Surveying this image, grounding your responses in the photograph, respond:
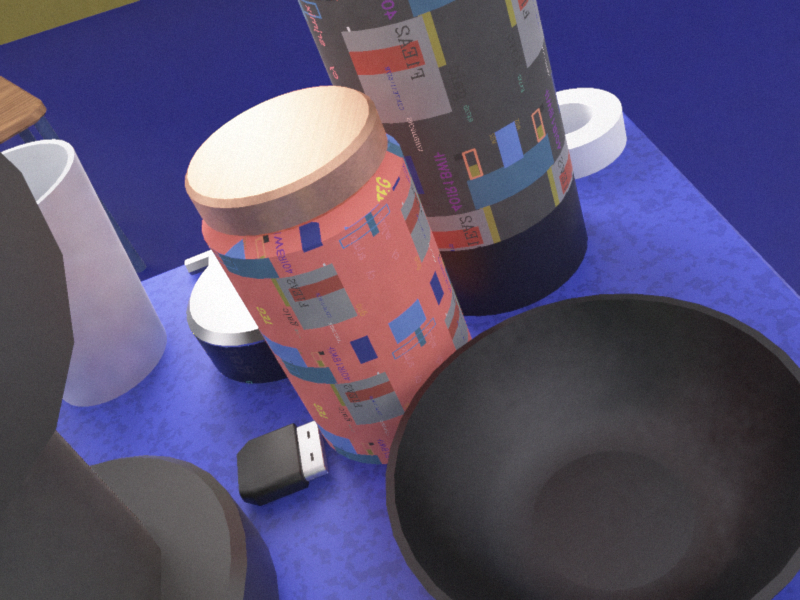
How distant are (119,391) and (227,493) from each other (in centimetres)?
14.2

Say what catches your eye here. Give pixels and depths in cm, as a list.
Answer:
- jar (330, 258): 25.3 cm
- bowl (603, 458): 29.1 cm

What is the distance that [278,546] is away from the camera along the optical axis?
31.4cm

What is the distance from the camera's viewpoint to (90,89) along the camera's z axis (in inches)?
123.02

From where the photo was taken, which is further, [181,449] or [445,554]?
[181,449]

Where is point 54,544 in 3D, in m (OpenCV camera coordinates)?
(-0.098, 0.069, 0.230)

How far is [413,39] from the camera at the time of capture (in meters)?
0.285

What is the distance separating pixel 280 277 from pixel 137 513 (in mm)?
114

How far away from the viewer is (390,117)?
12.20 inches

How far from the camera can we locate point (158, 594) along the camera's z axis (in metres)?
0.269

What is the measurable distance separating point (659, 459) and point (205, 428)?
0.669 ft

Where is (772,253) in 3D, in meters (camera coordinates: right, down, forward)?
(0.626, -0.078, 1.362)

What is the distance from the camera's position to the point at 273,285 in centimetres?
26.1

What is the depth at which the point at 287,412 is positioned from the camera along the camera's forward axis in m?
0.367

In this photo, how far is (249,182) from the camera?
24.9cm

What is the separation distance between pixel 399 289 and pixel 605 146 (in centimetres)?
19.8

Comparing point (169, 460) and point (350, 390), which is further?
point (169, 460)

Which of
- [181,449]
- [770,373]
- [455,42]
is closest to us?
[770,373]
